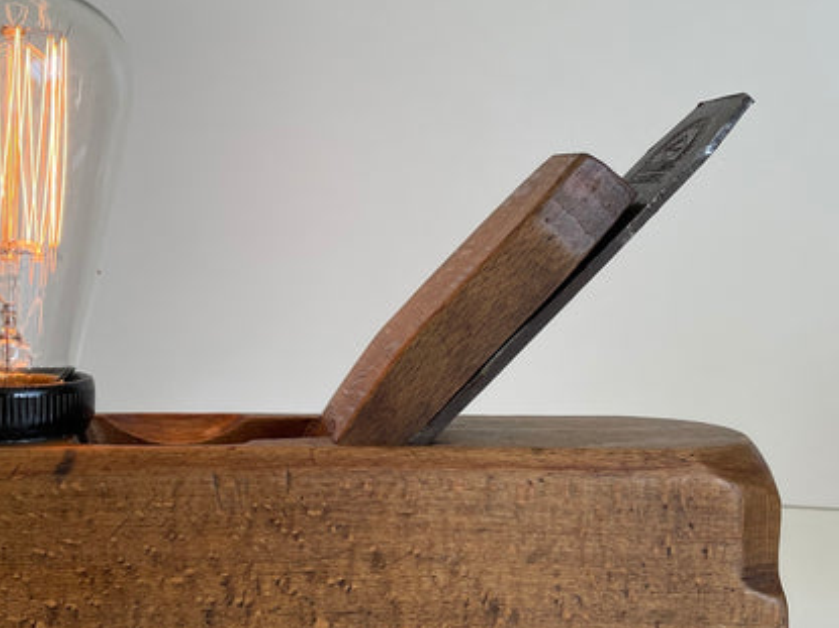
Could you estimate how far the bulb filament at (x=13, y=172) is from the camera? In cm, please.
It's roughly 50.1 cm from the lens.
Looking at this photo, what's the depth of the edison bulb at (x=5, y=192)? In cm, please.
The camera is 50.1 cm from the edison bulb at (x=5, y=192).
